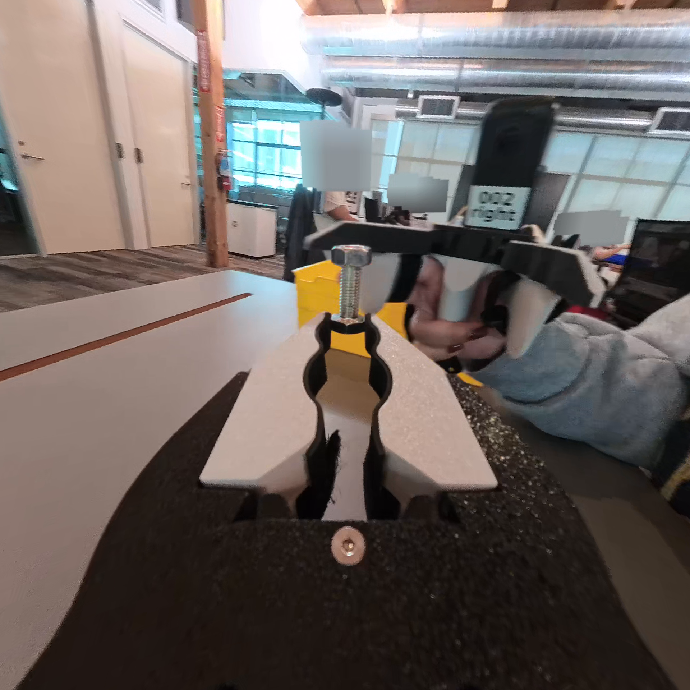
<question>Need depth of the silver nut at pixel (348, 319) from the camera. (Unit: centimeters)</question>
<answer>13.9</answer>
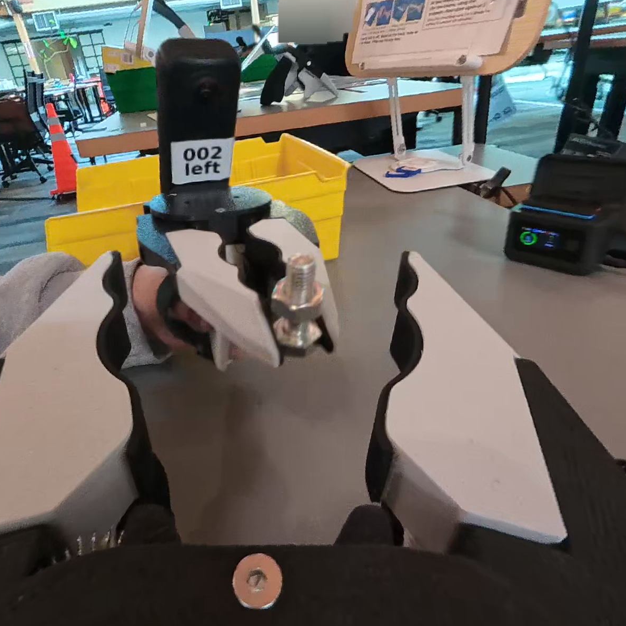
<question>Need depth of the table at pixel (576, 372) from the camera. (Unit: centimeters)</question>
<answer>30.3</answer>
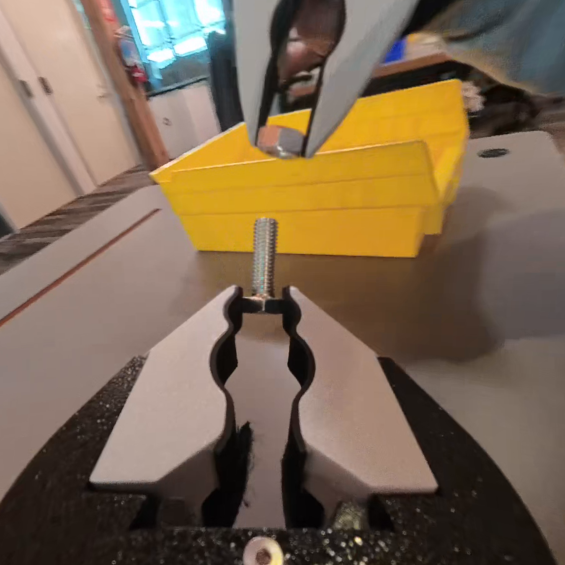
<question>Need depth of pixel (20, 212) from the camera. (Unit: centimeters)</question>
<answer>354.7</answer>
